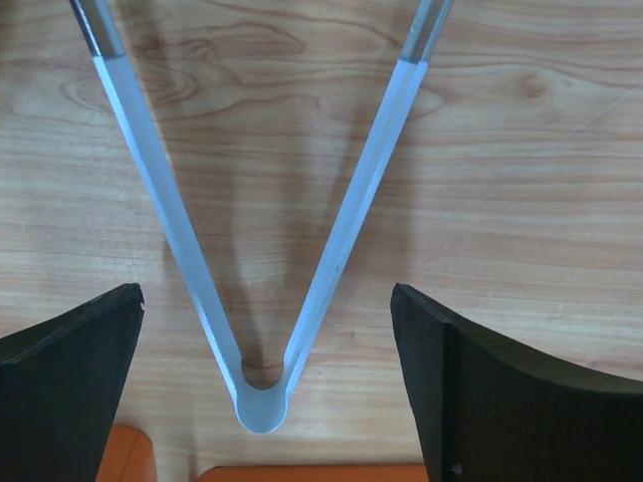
depth separation the spot at (428,400) to the spot at (400,427): 9 cm
camera range to the spot at (549,174): 17 cm
sensor-to-spot at (175,298) distance: 17 cm
the spot at (334,236) distance to camera: 17 cm
